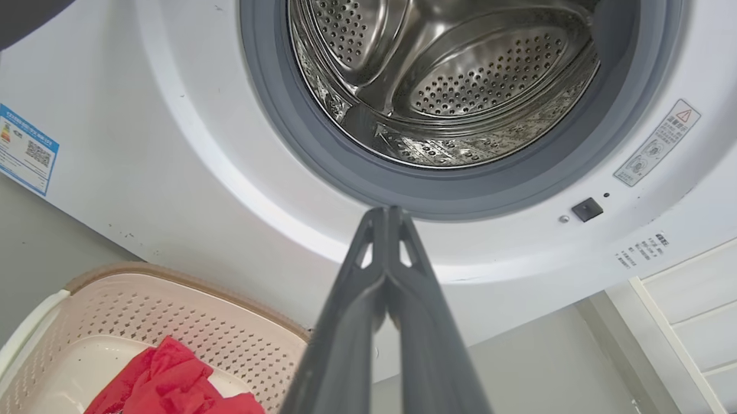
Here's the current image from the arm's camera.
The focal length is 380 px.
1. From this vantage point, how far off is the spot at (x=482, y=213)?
around 37.3 centimetres
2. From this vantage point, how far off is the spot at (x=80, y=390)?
around 41.7 centimetres
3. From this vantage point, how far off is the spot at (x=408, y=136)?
around 71.8 centimetres
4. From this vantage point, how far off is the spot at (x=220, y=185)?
around 39.2 centimetres
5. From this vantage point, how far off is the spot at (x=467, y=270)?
around 41.6 centimetres
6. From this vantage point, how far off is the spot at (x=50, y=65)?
around 34.3 centimetres
